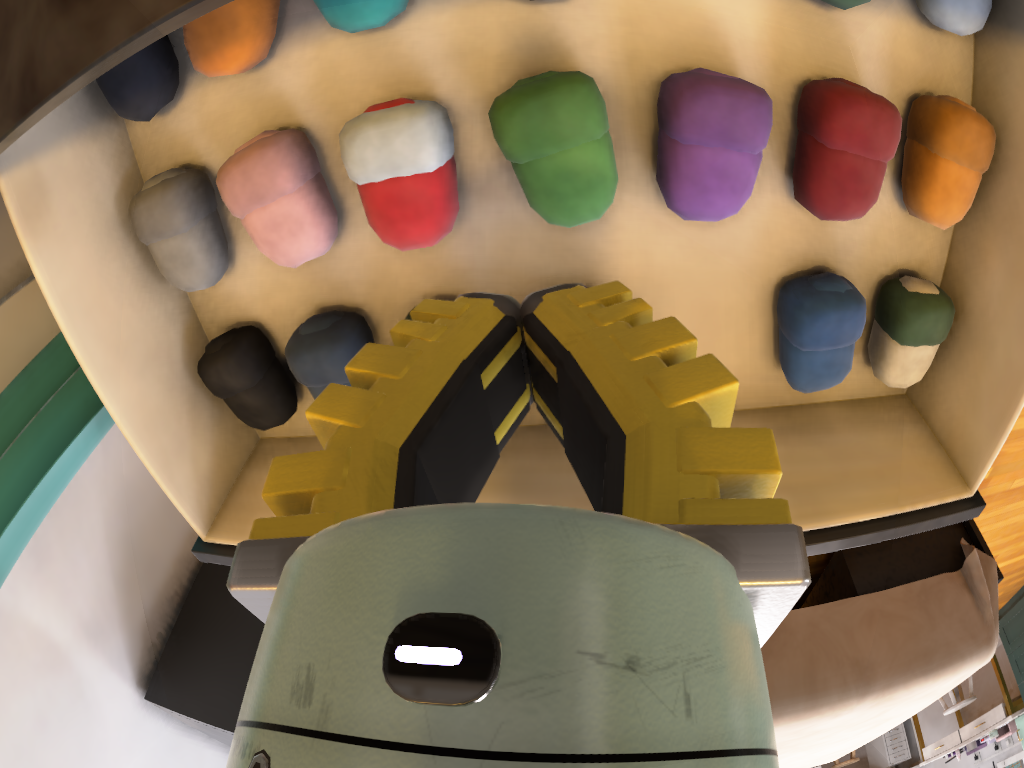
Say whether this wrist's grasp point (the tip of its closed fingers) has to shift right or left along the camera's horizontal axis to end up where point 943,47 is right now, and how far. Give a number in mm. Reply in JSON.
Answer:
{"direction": "right", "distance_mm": 282}

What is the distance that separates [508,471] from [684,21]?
1.058ft

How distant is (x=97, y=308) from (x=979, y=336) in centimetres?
61.7

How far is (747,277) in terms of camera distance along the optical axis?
31.1 cm

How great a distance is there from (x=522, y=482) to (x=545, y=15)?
305 mm

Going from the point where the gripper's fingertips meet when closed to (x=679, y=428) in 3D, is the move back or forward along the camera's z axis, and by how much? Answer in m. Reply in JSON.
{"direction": "back", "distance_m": 0.045}

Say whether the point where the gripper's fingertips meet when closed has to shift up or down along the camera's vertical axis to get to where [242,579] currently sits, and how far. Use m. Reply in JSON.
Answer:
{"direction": "down", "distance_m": 0.032}

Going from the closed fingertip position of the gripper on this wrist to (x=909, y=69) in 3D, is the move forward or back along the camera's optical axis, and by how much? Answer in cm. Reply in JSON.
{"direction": "forward", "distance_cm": 8.6}

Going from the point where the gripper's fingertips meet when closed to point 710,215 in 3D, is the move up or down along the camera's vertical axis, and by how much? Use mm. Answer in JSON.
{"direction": "up", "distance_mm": 89}

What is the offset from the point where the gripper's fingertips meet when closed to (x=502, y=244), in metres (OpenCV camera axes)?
(-0.010, -0.085, 0.194)

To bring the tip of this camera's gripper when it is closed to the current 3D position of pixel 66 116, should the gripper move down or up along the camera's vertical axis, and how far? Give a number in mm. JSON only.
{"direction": "up", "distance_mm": 172}

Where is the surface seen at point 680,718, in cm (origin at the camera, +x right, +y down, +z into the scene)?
(1.4, 2.7, 3.3)

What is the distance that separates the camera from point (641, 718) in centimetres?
3.2

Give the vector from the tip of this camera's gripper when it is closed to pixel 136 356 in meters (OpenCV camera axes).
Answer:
(-0.273, -0.015, 0.170)

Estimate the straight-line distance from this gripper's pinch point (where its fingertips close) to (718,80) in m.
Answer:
0.195

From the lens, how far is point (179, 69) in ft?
0.777

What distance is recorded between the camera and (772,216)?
283 mm

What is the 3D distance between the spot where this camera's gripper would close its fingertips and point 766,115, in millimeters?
202

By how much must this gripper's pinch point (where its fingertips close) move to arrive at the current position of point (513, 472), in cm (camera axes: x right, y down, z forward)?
(-0.2, 7.0, 24.7)

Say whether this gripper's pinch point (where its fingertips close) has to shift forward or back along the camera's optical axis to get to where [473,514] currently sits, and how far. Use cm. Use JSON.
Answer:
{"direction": "back", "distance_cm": 7.3}
